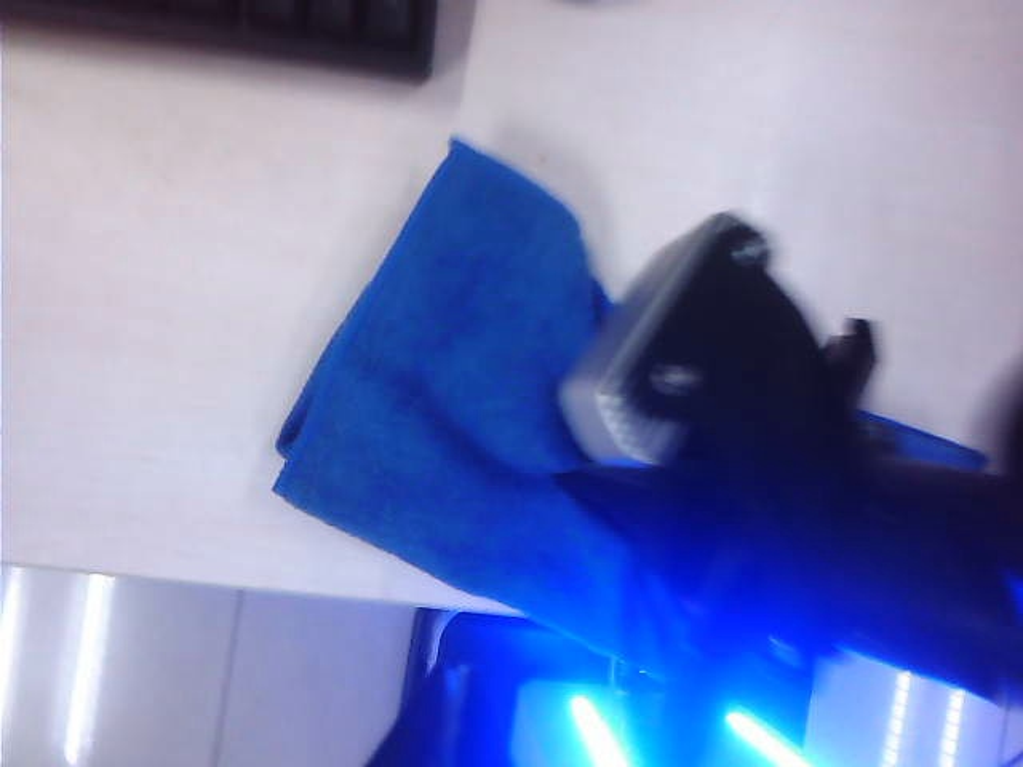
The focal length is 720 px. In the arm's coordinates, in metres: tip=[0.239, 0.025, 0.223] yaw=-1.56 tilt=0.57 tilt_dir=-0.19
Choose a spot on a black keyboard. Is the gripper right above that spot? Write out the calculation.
Black keyboard: at (386, 35)
Going straight down, the gripper lands at: (434, 509)
Offset right in the image ≈ -0.023 m
Offset up in the image ≈ 0.169 m
Image right, in the arm's axes = (cos(yaw), sin(yaw)) = (cos(-1.56), sin(-1.56)) = (0.011, -1.000)
Image up, in the arm's axes = (-sin(yaw), cos(yaw)) = (1.000, 0.011)
Move = offset right × image right + offset up × image up = -0.023 × (0.011, -1.000) + 0.169 × (1.000, 0.011) = (0.169, 0.025) m
New position = tip + move = (0.239, 0.025) + (0.169, 0.025) = (0.408, 0.050) m
Length of the move = √(0.169² + 0.025²) = 0.171 m
Lined up (within 0.02 m)? 0.171 ≥ 0.02, so no
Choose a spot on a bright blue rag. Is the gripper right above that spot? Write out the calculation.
Bright blue rag: at (424, 443)
Going straight down, the gripper lands at: (434, 509)
Offset right in the image ≈ -0.005 m
Offset up in the image ≈ 0.025 m
Image right, in the arm's axes = (cos(yaw), sin(yaw)) = (cos(-1.56), sin(-1.56)) = (0.011, -1.000)
Image up, in the arm's axes = (-sin(yaw), cos(yaw)) = (1.000, 0.011)
Move = offset right × image right + offset up × image up = -0.005 × (0.011, -1.000) + 0.025 × (1.000, 0.011) = (0.025, 0.005) m
New position = tip + move = (0.239, 0.025) + (0.025, 0.005) = (0.264, 0.030) m
Length of the move = √(0.025² + 0.005²) = 0.025 m
Lined up (within 0.02 m)? 0.025 ≥ 0.02, so no
